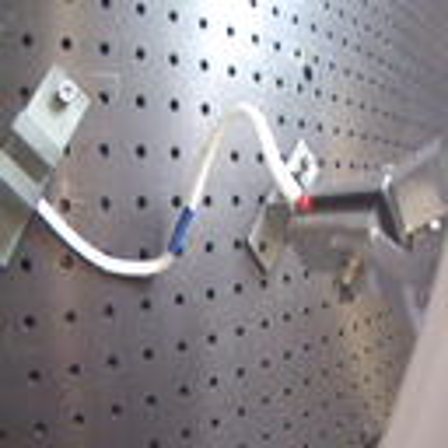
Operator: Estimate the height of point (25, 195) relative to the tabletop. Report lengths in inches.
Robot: 1.0
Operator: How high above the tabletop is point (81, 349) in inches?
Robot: 0.0
